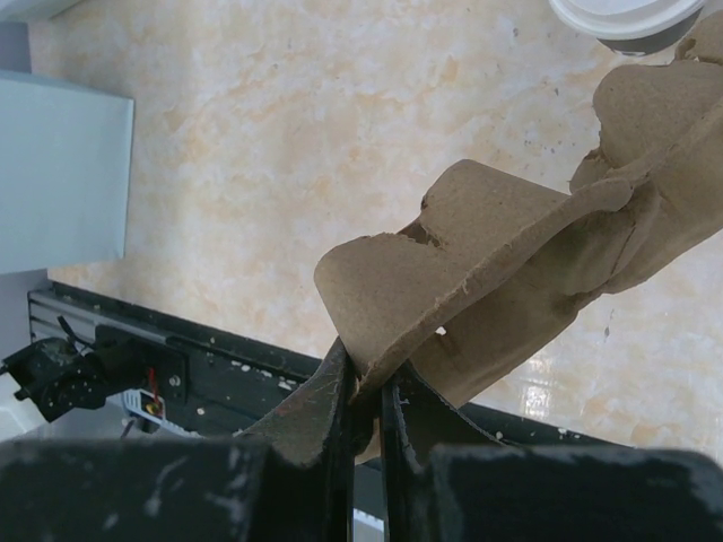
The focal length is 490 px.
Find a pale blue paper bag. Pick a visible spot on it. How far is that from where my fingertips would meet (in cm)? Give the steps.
Where the fingertips would meet: at (371, 342), depth ≈ 14.9 cm
Pale blue paper bag: at (16, 136), depth ≈ 51.3 cm
Forward = object depth − fingertip depth = 51.3 − 14.9 = 36.4 cm
Right of the fingertips ≈ -38.8 cm
Down from the fingertips ≈ -16.8 cm
Straight-line distance = √(forward² + right² + down²) = √(36.4² + (-38.8)² + (-16.8)²) = 55.8 cm
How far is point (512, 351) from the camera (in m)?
0.157
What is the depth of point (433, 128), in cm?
41.2
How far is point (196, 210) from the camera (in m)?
0.578
